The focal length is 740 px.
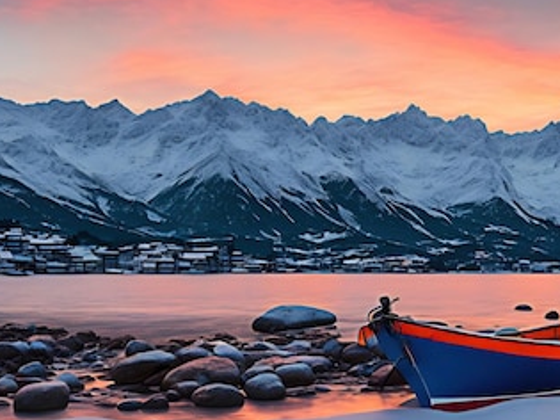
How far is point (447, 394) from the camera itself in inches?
707

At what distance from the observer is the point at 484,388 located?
18084 millimetres

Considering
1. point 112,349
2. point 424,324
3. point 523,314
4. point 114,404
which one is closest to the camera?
point 424,324

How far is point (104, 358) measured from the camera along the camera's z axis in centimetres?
3211

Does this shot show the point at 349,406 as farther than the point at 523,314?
No

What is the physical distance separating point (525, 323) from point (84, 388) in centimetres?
4030

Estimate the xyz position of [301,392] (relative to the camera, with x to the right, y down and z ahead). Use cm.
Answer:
(66, 553, 2239)

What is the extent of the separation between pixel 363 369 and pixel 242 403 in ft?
24.4

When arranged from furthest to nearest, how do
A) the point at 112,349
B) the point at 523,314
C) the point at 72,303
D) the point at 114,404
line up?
the point at 72,303
the point at 523,314
the point at 112,349
the point at 114,404

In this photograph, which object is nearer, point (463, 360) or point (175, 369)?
point (463, 360)

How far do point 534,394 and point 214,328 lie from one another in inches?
1352

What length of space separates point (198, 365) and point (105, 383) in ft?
11.2

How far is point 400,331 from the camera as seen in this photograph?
18.1 meters

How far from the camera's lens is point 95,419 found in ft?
57.1

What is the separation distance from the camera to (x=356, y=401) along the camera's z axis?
21.1 m

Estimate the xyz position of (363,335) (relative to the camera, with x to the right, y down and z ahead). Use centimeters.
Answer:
(229, 345, 2006)

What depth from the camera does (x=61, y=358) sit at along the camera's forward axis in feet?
105

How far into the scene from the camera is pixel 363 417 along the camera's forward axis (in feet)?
58.4

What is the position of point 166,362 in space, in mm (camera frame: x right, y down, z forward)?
(-3662, 5000, 24895)

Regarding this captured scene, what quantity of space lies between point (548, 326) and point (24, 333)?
98.1ft

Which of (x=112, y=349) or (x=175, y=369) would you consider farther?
(x=112, y=349)

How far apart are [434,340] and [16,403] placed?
10823 millimetres

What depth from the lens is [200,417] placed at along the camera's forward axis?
19015mm
